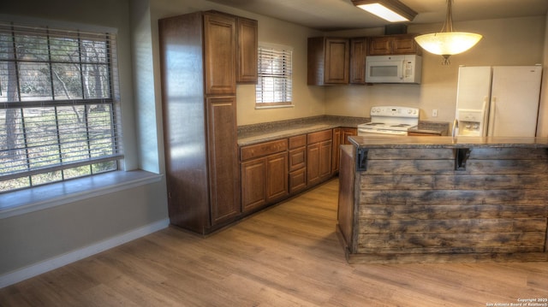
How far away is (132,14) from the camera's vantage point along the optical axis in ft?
12.2

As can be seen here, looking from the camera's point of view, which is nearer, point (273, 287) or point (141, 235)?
point (273, 287)

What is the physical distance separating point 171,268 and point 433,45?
114 inches

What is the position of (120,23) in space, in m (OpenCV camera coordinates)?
(-1.50, -1.27, 3.67)

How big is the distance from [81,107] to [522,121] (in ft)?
16.0

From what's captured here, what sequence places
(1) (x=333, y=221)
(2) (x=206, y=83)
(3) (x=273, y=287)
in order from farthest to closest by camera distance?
1. (1) (x=333, y=221)
2. (2) (x=206, y=83)
3. (3) (x=273, y=287)

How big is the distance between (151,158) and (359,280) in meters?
2.37

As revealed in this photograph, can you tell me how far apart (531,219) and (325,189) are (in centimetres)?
269

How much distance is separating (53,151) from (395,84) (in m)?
4.76

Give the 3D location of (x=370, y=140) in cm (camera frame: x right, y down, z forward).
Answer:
(81, -11, 316)

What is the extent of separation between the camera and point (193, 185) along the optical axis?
376cm

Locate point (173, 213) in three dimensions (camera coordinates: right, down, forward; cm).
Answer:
(-107, 64, 399)

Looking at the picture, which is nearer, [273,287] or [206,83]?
[273,287]

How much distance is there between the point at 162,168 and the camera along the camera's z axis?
391cm

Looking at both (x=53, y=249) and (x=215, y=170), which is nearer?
(x=53, y=249)

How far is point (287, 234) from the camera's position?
3811 mm

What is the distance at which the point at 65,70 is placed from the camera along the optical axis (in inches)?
131

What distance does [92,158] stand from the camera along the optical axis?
363 cm

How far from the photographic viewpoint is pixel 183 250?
11.3 feet

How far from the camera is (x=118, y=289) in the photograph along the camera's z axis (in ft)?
9.14

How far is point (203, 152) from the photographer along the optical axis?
11.9 ft

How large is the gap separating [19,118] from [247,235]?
2246mm

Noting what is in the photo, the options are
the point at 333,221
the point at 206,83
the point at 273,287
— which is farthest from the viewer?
the point at 333,221
